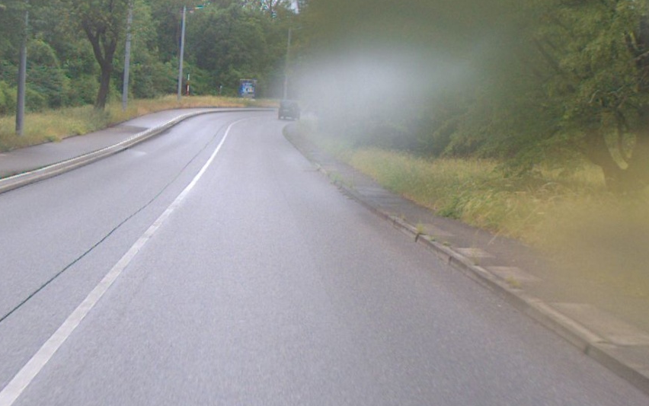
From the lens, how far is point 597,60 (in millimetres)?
21951

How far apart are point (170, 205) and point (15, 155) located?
615 inches

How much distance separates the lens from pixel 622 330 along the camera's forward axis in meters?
9.49

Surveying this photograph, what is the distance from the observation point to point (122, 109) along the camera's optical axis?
253 feet

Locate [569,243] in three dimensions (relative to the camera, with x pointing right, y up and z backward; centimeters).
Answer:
(302, -47, -1534)

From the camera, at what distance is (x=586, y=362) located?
865cm

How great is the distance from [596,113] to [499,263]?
971cm

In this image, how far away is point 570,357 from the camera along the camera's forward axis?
8878 mm

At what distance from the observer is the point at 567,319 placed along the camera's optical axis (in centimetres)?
993

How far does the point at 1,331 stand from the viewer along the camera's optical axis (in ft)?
30.3

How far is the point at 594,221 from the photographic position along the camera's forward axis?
13915 millimetres

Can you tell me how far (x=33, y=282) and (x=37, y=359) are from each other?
407 centimetres

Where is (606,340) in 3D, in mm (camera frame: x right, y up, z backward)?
(2040, -940, -9058)

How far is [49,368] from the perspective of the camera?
26.2 ft

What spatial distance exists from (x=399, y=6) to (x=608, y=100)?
5.09 metres

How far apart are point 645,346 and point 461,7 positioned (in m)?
15.3

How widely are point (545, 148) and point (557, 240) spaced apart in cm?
830

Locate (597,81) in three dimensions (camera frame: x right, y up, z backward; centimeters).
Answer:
(486, 206, -2204)
